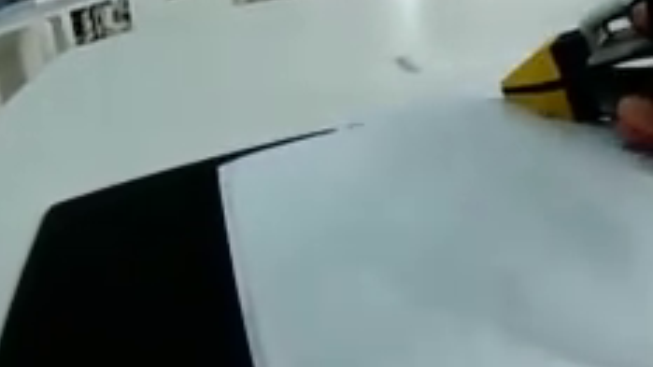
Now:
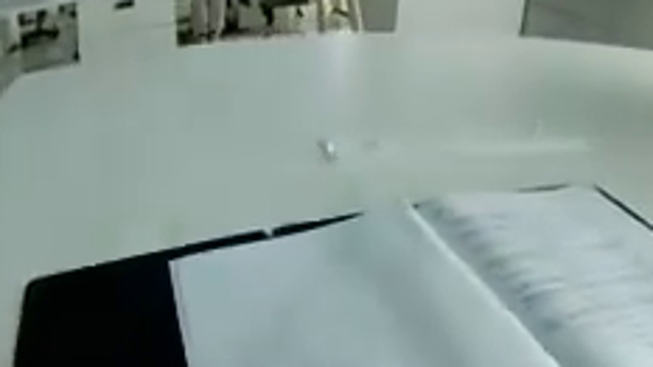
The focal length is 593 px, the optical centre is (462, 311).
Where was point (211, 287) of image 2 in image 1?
[269, 184]
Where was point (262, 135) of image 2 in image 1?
[328, 57]
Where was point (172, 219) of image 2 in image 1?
[224, 133]
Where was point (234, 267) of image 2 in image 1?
[298, 162]
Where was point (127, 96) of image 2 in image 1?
[178, 47]
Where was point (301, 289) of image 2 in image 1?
[384, 176]
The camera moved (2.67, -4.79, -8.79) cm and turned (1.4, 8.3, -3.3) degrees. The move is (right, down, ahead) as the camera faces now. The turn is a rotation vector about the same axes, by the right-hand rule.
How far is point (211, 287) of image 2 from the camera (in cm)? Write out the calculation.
In image 1: (269, 184)
Lens distortion: too large to triangulate
Depth ≈ 35.5 cm
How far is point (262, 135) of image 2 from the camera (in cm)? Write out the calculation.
In image 1: (328, 57)
Lens distortion: too large to triangulate
Depth ≈ 56.7 cm
